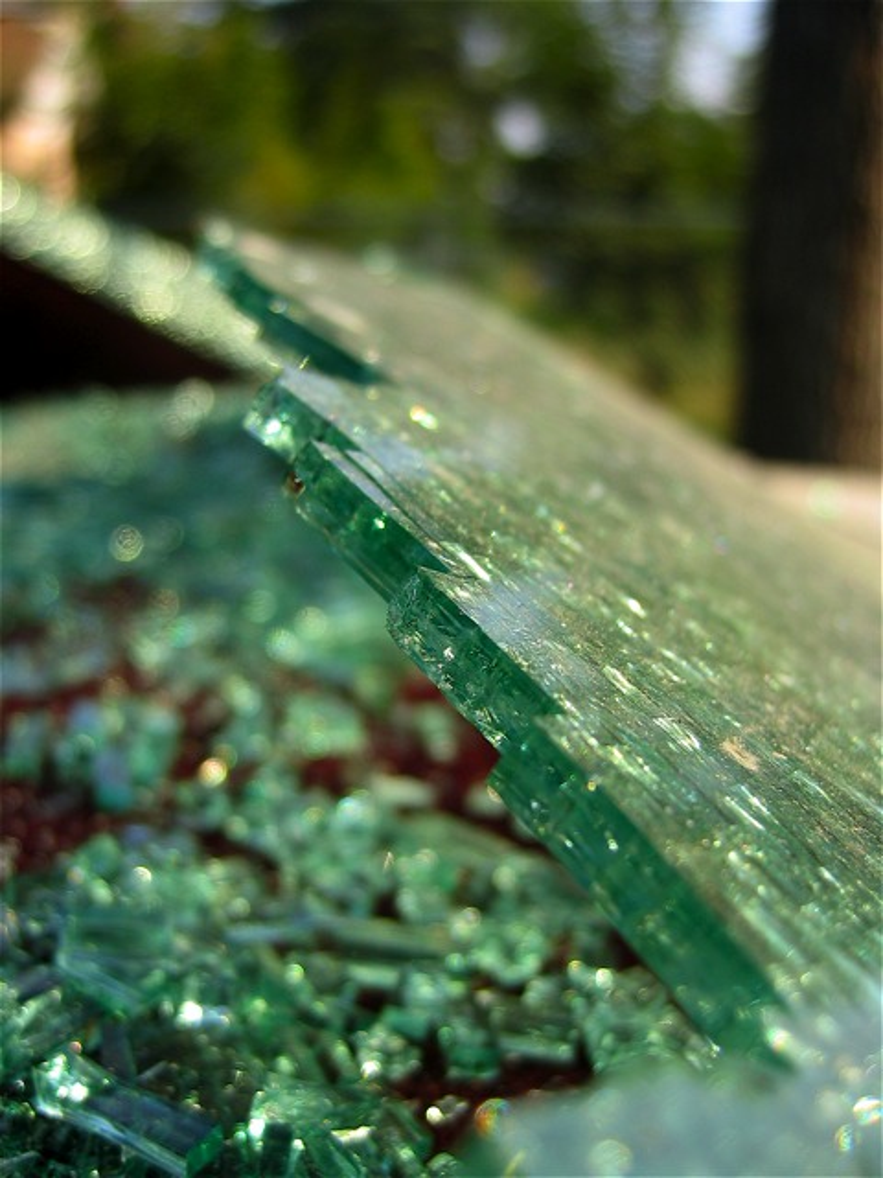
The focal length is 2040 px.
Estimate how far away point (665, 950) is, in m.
0.16
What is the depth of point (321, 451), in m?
0.19
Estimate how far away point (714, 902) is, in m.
0.15
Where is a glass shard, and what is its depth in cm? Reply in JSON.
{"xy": [126, 1116], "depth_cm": 20.7}
